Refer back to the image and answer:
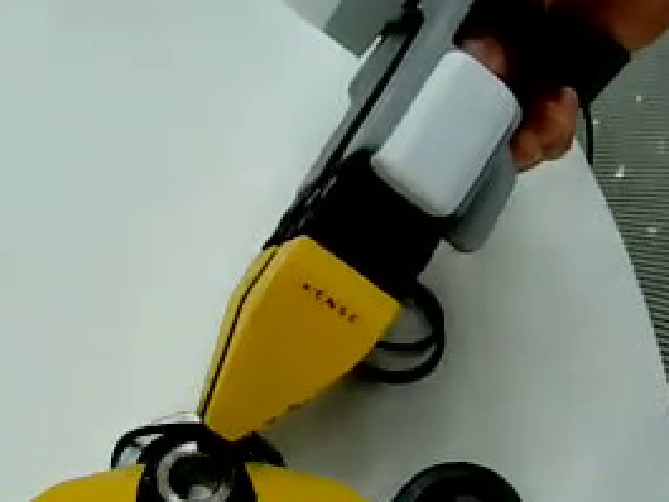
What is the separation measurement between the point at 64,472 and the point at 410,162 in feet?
0.41

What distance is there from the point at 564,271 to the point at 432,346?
0.09 metres

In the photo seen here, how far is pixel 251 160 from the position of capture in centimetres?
25.6

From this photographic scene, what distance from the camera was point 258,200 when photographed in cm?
23.4

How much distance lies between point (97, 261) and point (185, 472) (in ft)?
0.33

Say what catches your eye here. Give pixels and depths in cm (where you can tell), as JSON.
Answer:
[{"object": "small metal wheel", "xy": [195, 483], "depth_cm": 12.9}, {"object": "thin black rubber ring", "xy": [142, 445]}]

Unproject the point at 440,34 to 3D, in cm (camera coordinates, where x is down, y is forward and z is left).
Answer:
(-4.8, 11.3, -2.6)

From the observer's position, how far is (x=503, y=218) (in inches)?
9.99

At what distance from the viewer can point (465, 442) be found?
0.539 ft

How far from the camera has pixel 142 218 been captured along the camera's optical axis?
0.21 meters

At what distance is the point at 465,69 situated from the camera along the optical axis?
105mm

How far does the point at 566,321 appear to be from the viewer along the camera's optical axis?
21.1 centimetres

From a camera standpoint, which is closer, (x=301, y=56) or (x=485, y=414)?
(x=485, y=414)

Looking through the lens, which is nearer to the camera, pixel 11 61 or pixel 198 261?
pixel 198 261

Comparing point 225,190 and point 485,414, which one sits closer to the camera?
point 485,414

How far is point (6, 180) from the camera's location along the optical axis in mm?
216

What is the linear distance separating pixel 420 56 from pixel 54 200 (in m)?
0.17

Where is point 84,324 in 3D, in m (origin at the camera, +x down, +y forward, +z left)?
(0.026, 0.170, 0.085)
